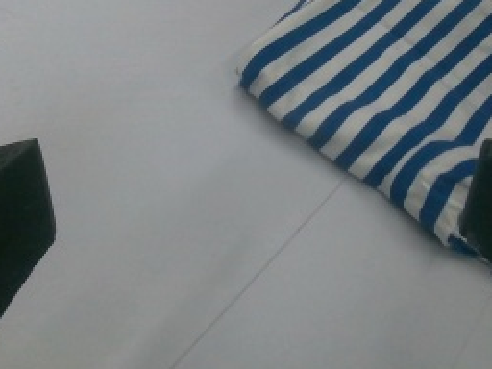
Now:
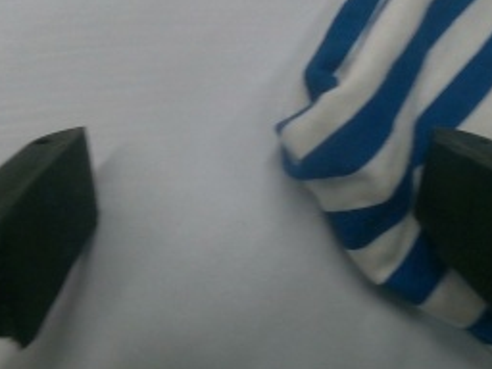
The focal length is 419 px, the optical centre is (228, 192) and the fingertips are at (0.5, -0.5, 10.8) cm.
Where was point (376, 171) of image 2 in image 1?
[268, 73]
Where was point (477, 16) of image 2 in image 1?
[325, 34]
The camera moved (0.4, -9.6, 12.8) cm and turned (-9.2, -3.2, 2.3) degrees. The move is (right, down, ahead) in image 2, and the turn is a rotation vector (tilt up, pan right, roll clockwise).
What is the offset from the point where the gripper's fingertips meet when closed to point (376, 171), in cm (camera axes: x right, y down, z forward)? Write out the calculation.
In image 1: (268, 73)
Lens distortion: small
With the camera's turn undone = (268, 73) rotated by (9.2, 3.2, -2.3) degrees = (288, -7)
Shift in y = -7 - 171 = -178 px
Pixels from centre = -7 - 192 = -199 px
Depth = (focal length × move down - pixels from centre × move ahead) / shift = (419 × (-9.6) - (-199) × 12.8) / (-178) = (-4022.4 - (-2547.2)) / (-178) = -1475.2 / (-178) = 8.3 cm
Right of the camera = (x - centre x) × depth / focal length = (376 - 228) × 8.3 / 419 = 2.9 cm
Down from the camera = (y - centre y) × depth / focal length = (171 - 192) × 8.3 / 419 = -0.4 cm
Offset = (right, down, depth) - fingertips = (2.9, -0.4, 8.3) - (0.5, -0.5, 10.8) = (2.4, 0.1, -2.5) cm
Would closing now pinch that exact spot? maybe
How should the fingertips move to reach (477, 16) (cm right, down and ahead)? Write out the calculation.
In image 1: (325, 34)
Lens distortion: small
With the camera's turn undone = (325, 34) rotated by (9.2, 3.2, -2.3) degrees = (350, -57)
Shift in x = 350 - 477 = -127 px
Pixels from centre = 350 - 228 = 122 px
Depth = (focal length × move right - pixels from centre × move ahead) / shift = (419 × 0.4 - 122 × 12.8) / (-127) = (167.6 - 1561.6) / (-127) = -1394 / (-127) = 11.0 cm
Right of the camera = (x - centre x) × depth / focal length = (477 - 228) × 11.0 / 419 = 6.5 cm
Down from the camera = (y - centre y) × depth / focal length = (16 - 192) × 11.0 / 419 = -4.6 cm
Offset = (right, down, depth) - fingertips = (6.5, -4.6, 11.0) - (0.5, -0.5, 10.8) = (6.0, -4.1, 0.2) cm
Would closing now pinch that exact spot? no
